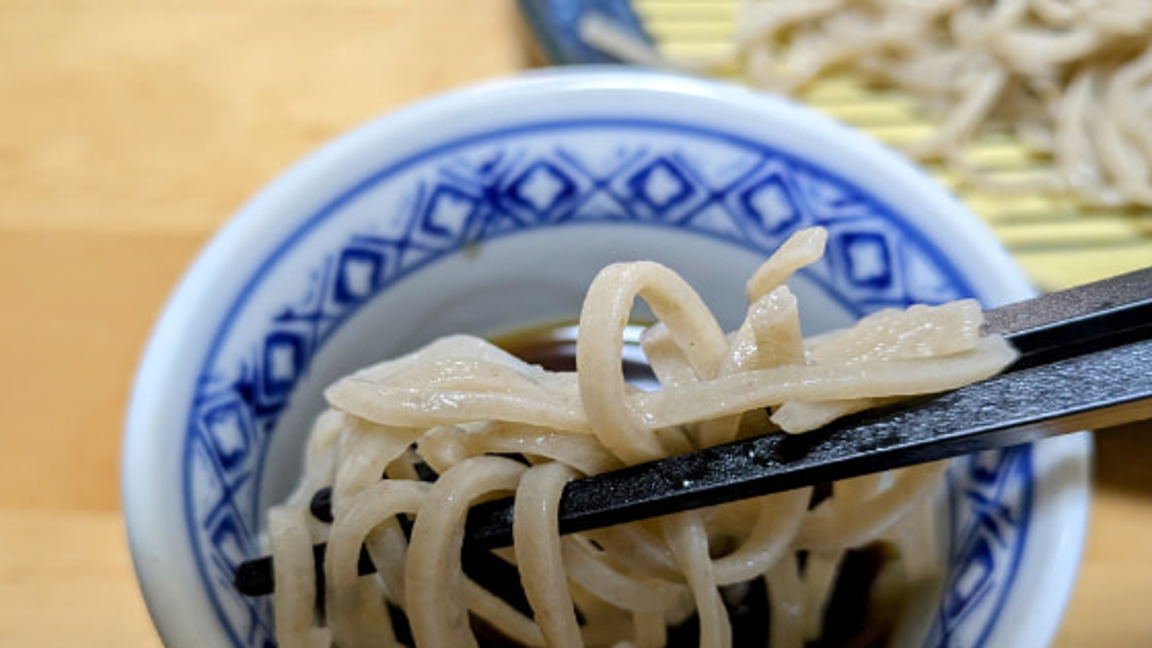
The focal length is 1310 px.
Query: Tell me how far into the scene the pile of noodles @ (614,564) sits, measured from the camera. [cm] No need to be exact. Answer in JSON.
Result: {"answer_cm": 11}
